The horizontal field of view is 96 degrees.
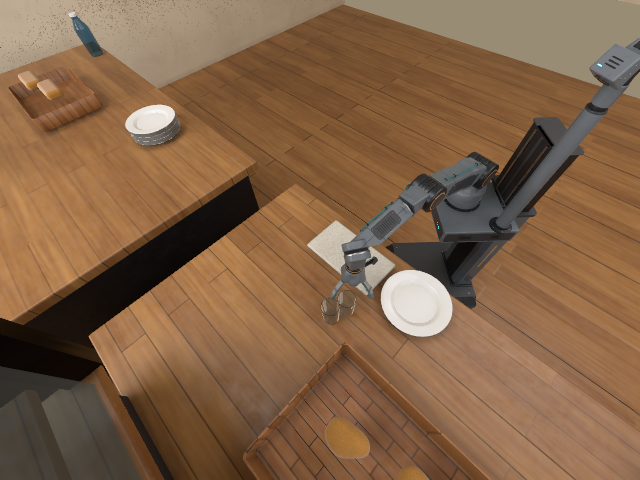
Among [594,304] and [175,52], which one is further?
[175,52]

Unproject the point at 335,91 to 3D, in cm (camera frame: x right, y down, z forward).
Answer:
(19.4, -185.7, 360.3)

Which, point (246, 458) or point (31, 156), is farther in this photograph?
point (31, 156)

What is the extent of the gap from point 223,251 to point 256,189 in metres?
1.49

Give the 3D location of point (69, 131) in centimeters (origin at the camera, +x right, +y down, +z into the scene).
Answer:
(-156.5, -67.8, 180.1)

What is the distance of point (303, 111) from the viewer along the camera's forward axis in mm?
3394

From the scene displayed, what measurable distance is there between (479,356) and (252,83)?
3965mm

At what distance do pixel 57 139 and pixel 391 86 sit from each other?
3.38 meters

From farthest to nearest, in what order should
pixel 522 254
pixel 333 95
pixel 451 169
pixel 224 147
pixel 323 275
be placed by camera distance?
pixel 333 95 > pixel 522 254 > pixel 224 147 > pixel 323 275 > pixel 451 169

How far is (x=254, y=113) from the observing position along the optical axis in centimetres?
340.7

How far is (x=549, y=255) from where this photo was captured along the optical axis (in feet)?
7.33

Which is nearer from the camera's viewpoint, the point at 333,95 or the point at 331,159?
the point at 331,159

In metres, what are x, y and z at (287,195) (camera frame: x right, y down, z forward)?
(-0.171, -0.235, 1.521)

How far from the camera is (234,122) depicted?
3.32 m

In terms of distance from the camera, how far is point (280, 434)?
3.066 feet

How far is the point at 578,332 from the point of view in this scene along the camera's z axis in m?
1.91

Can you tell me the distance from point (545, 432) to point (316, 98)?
11.797 feet

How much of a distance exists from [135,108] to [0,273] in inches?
48.31

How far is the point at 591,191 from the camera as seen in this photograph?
8.429 ft

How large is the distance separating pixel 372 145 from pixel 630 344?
249.4 centimetres

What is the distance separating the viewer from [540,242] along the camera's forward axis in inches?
90.54

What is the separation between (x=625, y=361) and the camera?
1805 millimetres

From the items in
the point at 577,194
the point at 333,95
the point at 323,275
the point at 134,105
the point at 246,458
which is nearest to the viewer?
the point at 246,458
